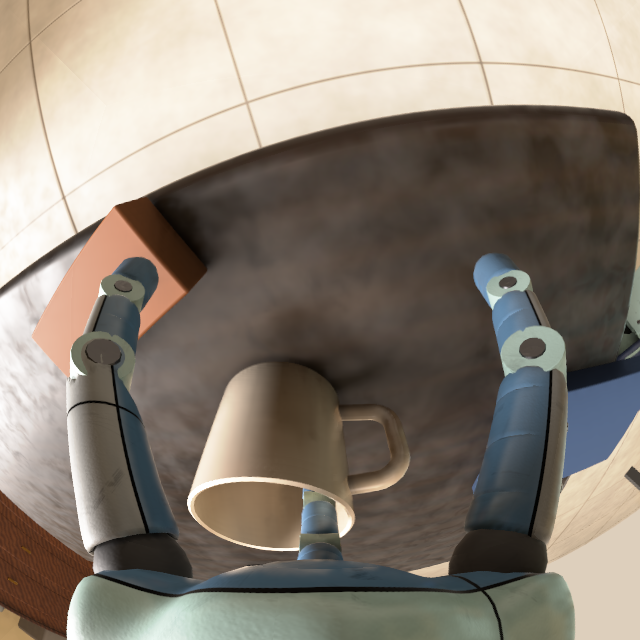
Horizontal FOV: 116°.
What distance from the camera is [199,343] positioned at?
202 millimetres

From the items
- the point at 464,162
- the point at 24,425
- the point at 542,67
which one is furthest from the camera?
the point at 542,67

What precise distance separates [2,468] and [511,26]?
1380 millimetres

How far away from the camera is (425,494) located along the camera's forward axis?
0.298 metres

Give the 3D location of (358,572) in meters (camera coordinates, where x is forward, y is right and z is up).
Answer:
(0.025, 0.004, -0.026)

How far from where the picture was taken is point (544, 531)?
3.6 cm

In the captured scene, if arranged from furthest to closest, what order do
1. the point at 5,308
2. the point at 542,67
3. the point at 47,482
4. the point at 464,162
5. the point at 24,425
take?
the point at 542,67 > the point at 47,482 > the point at 24,425 > the point at 5,308 > the point at 464,162

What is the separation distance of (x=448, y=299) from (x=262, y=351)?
125 mm

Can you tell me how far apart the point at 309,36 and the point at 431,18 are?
0.852ft

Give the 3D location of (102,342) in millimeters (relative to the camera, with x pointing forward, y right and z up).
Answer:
(67, -55, -6)

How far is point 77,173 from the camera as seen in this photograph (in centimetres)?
53.3

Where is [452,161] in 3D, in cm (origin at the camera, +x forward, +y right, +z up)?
(15.1, 7.4, 8.9)

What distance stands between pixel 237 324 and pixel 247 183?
0.285 ft

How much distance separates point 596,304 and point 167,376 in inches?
13.80

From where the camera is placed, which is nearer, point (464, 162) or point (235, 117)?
point (464, 162)

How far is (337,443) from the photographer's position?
0.547ft

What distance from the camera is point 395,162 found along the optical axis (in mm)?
153

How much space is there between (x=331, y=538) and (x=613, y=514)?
4.236m

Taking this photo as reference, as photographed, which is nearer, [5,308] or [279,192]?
[279,192]

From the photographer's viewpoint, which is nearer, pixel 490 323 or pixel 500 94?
pixel 490 323

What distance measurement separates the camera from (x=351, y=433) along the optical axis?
244mm

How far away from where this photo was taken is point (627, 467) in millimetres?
1341

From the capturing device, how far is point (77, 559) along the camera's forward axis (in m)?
1.319
